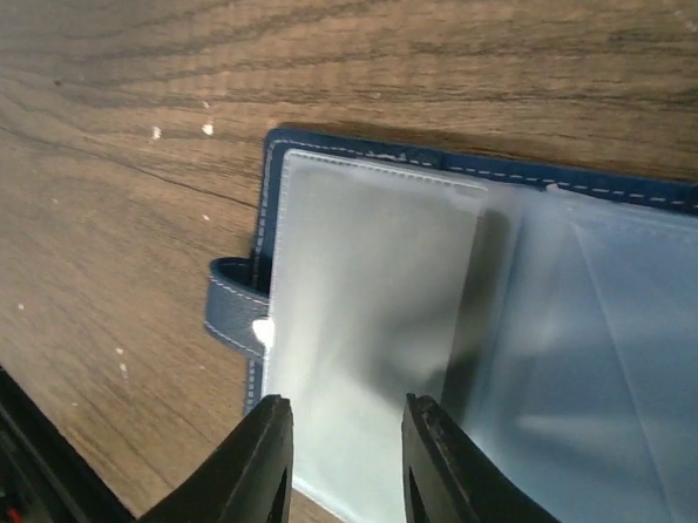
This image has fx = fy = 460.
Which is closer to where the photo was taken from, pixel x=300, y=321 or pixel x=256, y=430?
pixel x=256, y=430
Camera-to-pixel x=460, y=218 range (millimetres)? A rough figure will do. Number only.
89
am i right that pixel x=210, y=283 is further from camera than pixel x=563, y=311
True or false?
True
